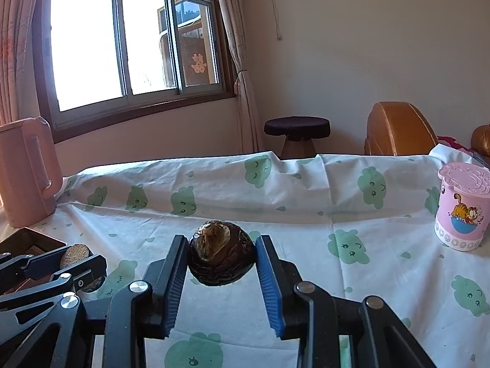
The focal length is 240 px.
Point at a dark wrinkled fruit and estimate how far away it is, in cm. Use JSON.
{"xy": [220, 254], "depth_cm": 11.1}
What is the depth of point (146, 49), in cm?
151.7
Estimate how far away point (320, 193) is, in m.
0.303
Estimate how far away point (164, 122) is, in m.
1.623
